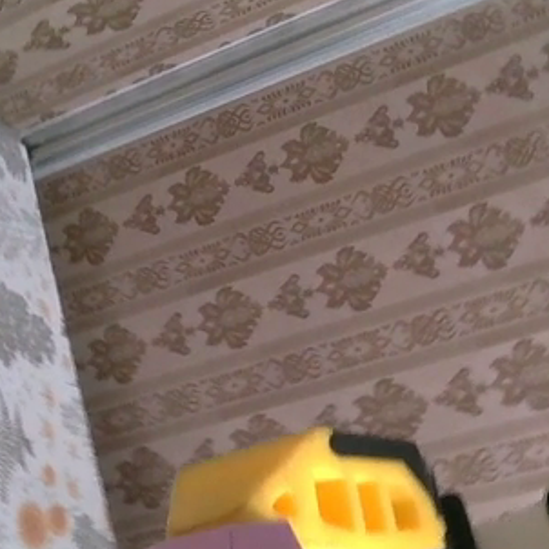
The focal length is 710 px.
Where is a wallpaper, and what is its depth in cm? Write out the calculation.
Location: (500, 239)
Endpoints: (416, 32), (473, 514)
Apparent span = sqrt((473 - 416)^2 + (514 - 32)^2) = 485 px
Real span: about 48.8 cm
Distance from the camera = focal length * real span / apparent span = 710 * 48.8 / 485 = 71.4 cm
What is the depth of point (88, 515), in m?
0.672
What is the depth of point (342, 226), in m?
0.730
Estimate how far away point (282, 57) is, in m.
0.745
